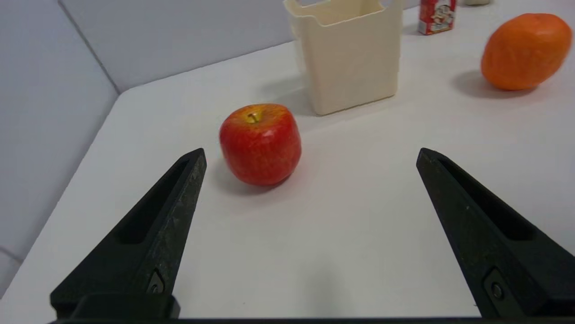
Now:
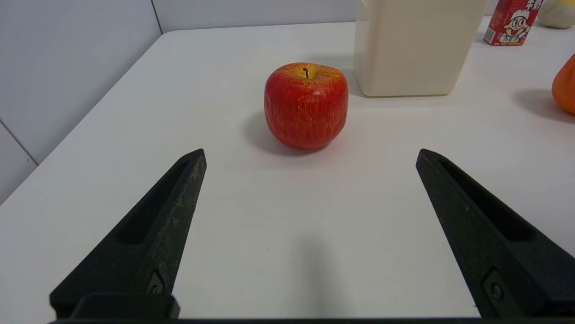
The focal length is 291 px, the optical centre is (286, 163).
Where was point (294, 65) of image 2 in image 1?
[241, 110]
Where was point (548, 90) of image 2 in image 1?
[477, 69]
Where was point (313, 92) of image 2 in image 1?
[262, 135]
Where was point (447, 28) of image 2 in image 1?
[373, 40]
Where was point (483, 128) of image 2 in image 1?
[429, 121]
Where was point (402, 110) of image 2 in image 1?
[354, 121]
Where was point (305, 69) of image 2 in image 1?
[251, 115]
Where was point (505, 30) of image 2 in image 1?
[433, 20]
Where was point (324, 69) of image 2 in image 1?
[269, 109]
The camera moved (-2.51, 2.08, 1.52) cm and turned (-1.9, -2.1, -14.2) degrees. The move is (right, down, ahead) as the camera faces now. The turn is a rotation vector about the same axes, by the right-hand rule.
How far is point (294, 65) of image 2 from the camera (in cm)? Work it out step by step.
In image 1: (241, 110)
Lens distortion: small
With the camera's turn undone = (241, 110) rotated by (1.9, 2.1, 14.2) degrees = (267, 92)
Parallax in x = 267 - 294 = -27 px
Pixels from centre = 267 - 286 = -19 px
Depth = (focal length * move right - pixels from centre * move ahead) / parallax = (291 * (-2.51) - (-19) * 1.52) / (-27) = (-730.41 - (-28.88)) / (-27) = -701.53 / (-27) = 26.0 cm
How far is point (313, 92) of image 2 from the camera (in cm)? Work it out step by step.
In image 1: (262, 135)
Lens distortion: small
With the camera's turn undone = (262, 135) rotated by (1.9, 2.1, 14.2) degrees = (281, 122)
Parallax in x = 281 - 313 = -32 px
Pixels from centre = 281 - 286 = -5 px
Depth = (focal length * move right - pixels from centre * move ahead) / parallax = (291 * (-2.51) - (-5) * 1.52) / (-32) = (-730.41 - (-7.6)) / (-32) = -722.81 / (-32) = 22.6 cm
